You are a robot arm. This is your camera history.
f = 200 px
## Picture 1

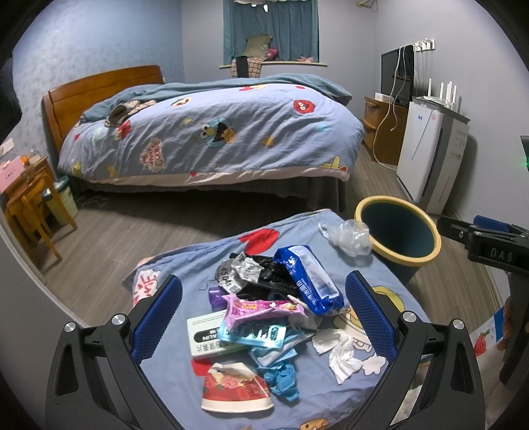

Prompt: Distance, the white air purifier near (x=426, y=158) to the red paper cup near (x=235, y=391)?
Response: About 116.1 centimeters apart.

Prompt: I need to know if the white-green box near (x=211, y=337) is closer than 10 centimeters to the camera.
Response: no

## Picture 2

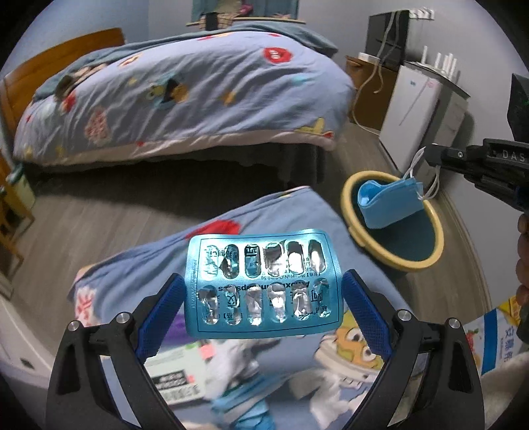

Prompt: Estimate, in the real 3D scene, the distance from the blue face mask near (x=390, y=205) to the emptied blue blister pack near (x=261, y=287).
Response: The distance is about 16.8 centimeters.

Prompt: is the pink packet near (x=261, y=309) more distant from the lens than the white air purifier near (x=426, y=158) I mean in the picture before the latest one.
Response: no

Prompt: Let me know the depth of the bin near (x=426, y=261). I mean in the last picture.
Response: It's roughly 27.9 centimeters from the lens.

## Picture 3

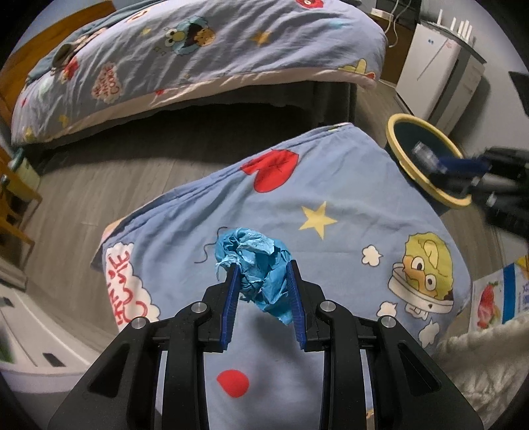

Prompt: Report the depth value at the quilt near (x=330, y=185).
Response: Maybe 29.4 centimeters.

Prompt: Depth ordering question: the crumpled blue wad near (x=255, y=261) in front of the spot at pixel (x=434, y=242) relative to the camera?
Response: yes

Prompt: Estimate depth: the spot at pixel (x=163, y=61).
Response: Its depth is about 39.0 centimeters.

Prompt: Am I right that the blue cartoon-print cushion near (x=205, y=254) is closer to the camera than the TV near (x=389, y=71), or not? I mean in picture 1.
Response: yes

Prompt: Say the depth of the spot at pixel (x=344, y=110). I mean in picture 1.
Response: The depth is 58.6 centimeters.

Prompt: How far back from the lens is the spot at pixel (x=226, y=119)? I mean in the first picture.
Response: Estimated at 66.6 centimeters.

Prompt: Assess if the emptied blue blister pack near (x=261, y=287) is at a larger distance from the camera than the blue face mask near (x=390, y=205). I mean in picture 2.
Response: no

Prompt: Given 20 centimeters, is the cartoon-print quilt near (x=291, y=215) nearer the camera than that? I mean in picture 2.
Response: no

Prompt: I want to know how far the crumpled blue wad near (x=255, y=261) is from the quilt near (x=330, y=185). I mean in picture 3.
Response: The distance is about 21.6 centimeters.

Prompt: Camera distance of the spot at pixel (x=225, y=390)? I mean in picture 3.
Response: 16.5 centimeters or so.

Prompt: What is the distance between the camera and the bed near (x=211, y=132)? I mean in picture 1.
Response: Roughly 69.0 centimeters.

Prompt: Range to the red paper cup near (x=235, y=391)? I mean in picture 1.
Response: The camera is 19.8 centimeters from the red paper cup near (x=235, y=391).

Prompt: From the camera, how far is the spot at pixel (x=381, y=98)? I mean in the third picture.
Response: That's 89.1 centimeters.

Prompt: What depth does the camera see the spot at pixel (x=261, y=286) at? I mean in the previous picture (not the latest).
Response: Somewhere near 11.0 centimeters.

